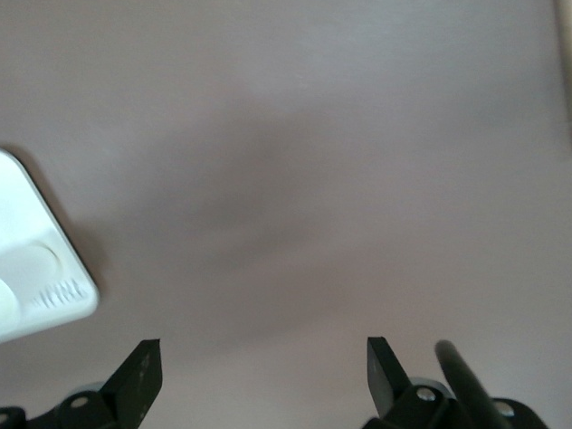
Find which of the surface at (245,146) and the surface at (241,409) lies farther from the camera. Reply in plain English.
Probably the surface at (241,409).

How far back is the surface at (219,176) relative to the surface at (393,380), as seen by the camera? Reply in plain English.
Something like 27.0 cm.

Q: distance between the surface at (393,380) and the surface at (425,138)? Reply in plain English.
Best guess: 30.0 cm.

Does the camera see the surface at (156,369) from a shorter distance than the surface at (152,49)?
Yes.

